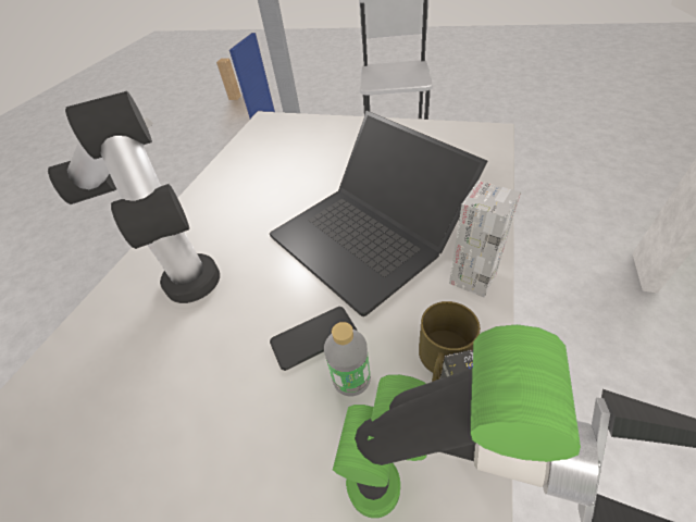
**Could you work out the distance between the box near (x=482, y=236) and the mug near (x=446, y=332)? Give it in centimeters. A rough figure will do. Digits only.**
18

**Next, the distance between the bottle near (x=347, y=360) and the laptop near (x=383, y=213). Give it in centimeters. A rough figure will do. Digits only.**
44

**What is the true 3D distance from the point at (x=454, y=285) to the point at (x=496, y=237)? Give it in centimeters. A rough figure will do. Digits only.**
17

**Estimate the camera's range to the box near (x=482, y=236). Give it in centimeters. A rough figure will do. Digits only.**
63

**Depth estimate for the mug near (x=446, y=332), please. Give it in centimeters. A rough figure will do. Digits only.**
68

